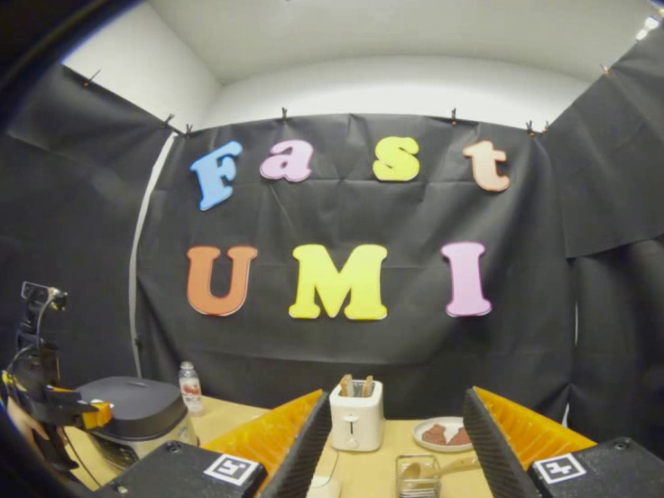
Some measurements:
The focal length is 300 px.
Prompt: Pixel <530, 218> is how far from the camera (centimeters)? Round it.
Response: 94 centimeters

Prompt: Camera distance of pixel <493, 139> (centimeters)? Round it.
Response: 112 centimeters

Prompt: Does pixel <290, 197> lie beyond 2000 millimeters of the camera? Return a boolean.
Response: False

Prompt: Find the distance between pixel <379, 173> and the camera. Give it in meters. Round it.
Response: 1.17 meters

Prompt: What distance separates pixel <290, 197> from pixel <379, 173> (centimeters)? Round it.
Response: 39 centimeters

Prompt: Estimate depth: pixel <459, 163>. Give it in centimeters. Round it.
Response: 111 centimeters

